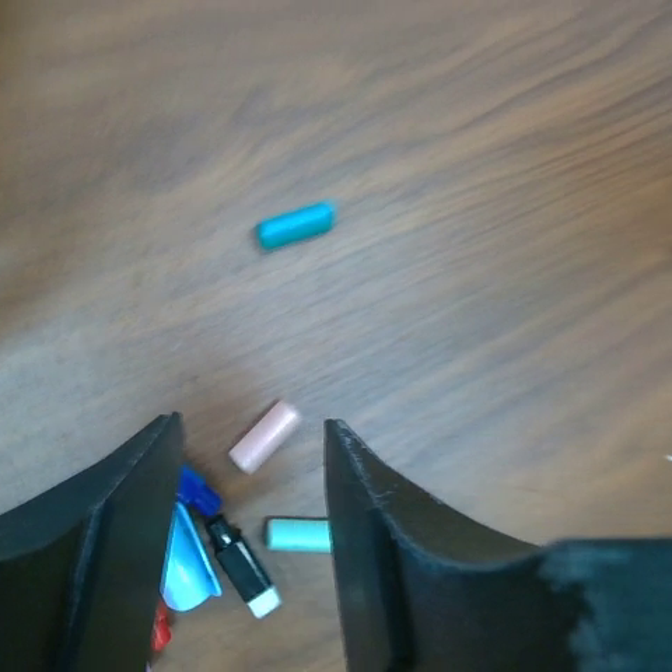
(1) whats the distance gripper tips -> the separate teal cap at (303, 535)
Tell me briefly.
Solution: It measures 8.6 centimetres.
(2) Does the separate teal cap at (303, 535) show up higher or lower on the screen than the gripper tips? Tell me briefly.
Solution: In the image, the separate teal cap at (303, 535) appears lower than the gripper tips.
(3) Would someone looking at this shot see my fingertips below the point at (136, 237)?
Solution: Yes.
